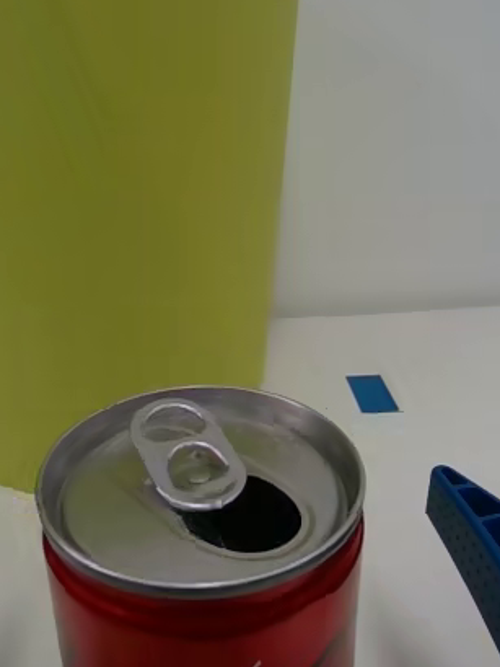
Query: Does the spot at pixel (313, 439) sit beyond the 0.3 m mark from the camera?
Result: no
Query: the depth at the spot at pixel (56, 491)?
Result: 0.098 m
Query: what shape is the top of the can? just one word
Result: round
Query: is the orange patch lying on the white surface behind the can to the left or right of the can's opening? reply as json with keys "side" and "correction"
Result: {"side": "right", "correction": "the patch is blue, not orange"}
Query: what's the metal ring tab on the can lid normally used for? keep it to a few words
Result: pulling the can open
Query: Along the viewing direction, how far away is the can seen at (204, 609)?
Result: 0.082 m
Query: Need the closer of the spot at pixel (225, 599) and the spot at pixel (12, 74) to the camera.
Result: the spot at pixel (225, 599)
